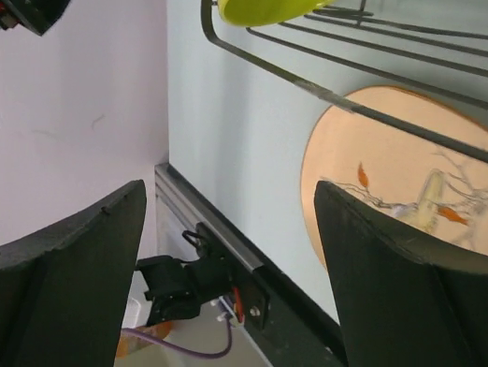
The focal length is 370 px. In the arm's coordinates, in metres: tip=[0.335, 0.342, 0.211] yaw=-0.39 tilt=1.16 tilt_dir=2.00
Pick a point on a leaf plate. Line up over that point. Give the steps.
Leaf plate: at (425, 180)
Where the gripper would land: (453, 141)
Gap right in the picture ≈ -0.025 m
Gap up in the picture ≈ -0.035 m
Picture right, in the arm's axes = (cos(yaw), sin(yaw)) = (cos(-0.39), sin(-0.39)) = (0.925, -0.380)
Picture up, in the arm's axes = (-sin(yaw), cos(yaw)) = (0.380, 0.925)
Move = gap right × picture right + gap up × picture up = -0.025 × (0.925, -0.380) + (-0.035) × (0.380, 0.925) = (-0.036, -0.023) m
Target = tip + move = (0.335, 0.342) + (-0.036, -0.023) = (0.299, 0.319) m
Distance to move = √((-0.036)² + (-0.023)²) = 0.043 m
Lined up before the move (within 0.02 m)? 0.043 ≥ 0.02, so no
